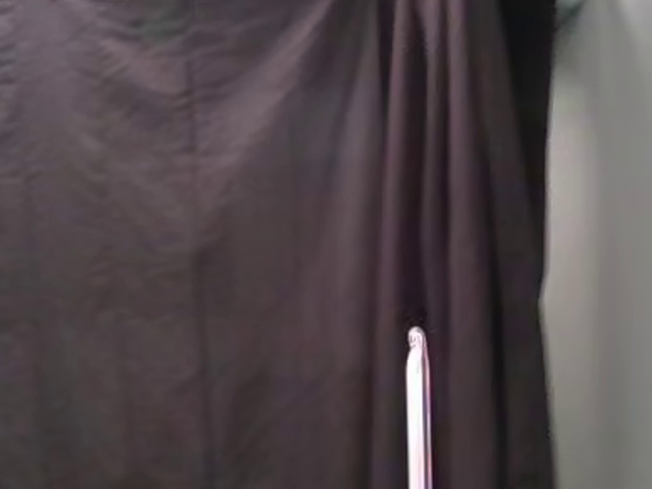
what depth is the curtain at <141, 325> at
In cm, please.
The camera is 133.1 centimetres from the curtain at <141, 325>.
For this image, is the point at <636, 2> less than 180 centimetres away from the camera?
Yes
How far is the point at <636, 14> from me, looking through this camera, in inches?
That's 43.2 inches.
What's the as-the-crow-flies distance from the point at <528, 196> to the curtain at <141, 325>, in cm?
Roughly 78.5 centimetres.
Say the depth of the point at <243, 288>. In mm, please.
It's about 1301 millimetres away.
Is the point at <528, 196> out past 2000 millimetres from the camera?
No
